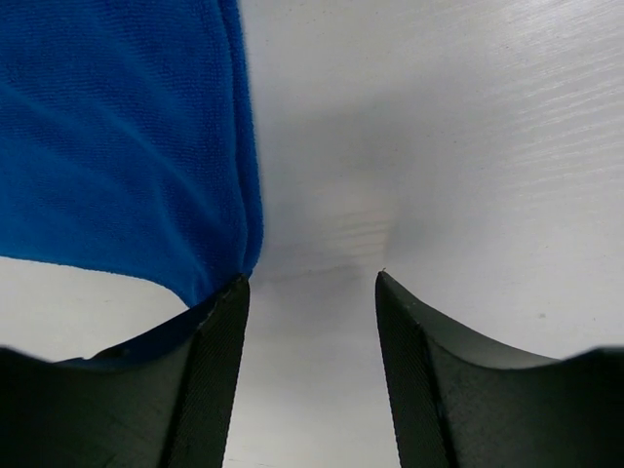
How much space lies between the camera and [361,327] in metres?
0.180

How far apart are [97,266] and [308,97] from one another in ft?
0.413

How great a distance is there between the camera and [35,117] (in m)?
0.138

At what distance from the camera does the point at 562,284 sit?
142 mm

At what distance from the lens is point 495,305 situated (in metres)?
0.155

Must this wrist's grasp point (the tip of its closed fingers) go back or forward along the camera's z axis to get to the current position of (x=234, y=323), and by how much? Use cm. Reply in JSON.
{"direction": "back", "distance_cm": 2.2}

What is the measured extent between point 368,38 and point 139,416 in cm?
11.3

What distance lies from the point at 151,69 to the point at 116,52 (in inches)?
0.49

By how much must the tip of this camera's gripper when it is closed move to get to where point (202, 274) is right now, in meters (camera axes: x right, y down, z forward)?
(-0.042, -0.001, -0.001)

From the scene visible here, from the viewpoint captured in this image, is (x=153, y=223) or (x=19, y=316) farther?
(x=19, y=316)

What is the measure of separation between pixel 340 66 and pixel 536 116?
0.062 metres

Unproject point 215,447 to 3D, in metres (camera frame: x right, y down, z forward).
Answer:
(-0.027, 0.060, 0.104)

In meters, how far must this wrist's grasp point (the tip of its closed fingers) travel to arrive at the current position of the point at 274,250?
0.027

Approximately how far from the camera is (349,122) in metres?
0.130

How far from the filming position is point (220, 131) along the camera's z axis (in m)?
0.124

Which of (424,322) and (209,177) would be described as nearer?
(424,322)

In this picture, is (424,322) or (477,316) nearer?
(424,322)

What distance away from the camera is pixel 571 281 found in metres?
0.141

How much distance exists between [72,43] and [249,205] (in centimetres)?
7.5

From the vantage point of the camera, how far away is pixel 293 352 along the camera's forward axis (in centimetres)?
20.1

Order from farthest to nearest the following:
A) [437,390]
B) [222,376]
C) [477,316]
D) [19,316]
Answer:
[19,316] → [477,316] → [222,376] → [437,390]

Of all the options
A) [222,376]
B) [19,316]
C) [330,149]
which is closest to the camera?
[222,376]

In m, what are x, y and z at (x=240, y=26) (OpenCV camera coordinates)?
(-0.024, -0.066, 0.123)

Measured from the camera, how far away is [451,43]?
11.1 centimetres

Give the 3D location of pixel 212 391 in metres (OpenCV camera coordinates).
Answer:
(-0.027, 0.042, 0.100)

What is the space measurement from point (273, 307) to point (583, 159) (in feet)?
0.456

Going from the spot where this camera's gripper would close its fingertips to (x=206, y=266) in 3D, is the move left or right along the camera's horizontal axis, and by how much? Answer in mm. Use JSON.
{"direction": "left", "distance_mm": 40}
